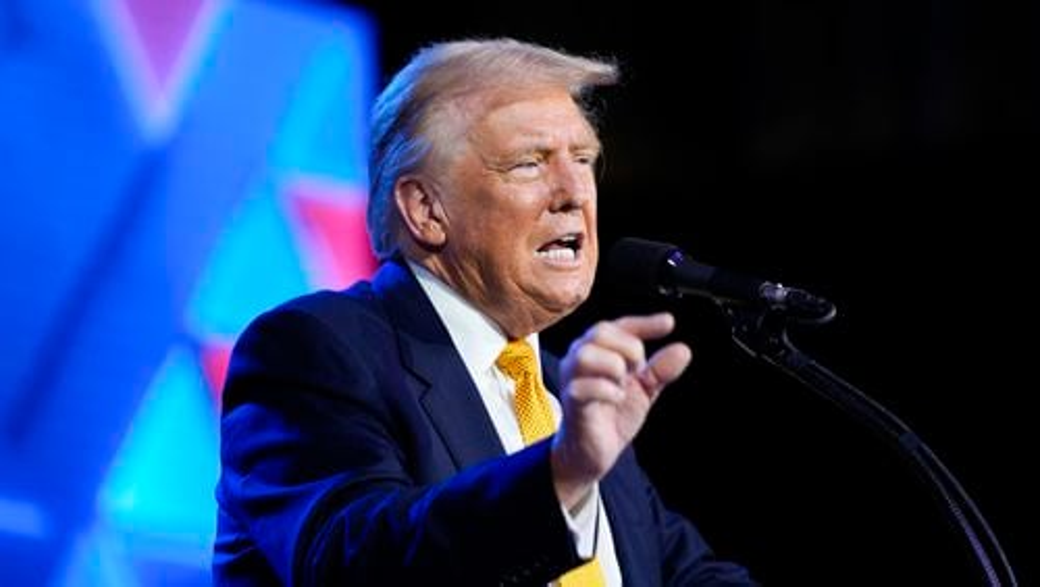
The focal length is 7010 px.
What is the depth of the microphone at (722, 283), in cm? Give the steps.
Edge pixels: (610, 250), (834, 318)
Real size across the view ≈ 20.4 cm
Apparent size = √((834 − 610)² + (318 − 250)²) = 234 px
Depth = focal length × real size ÷ apparent size = 7010 × 20.4 ÷ 234 = 611.1 cm
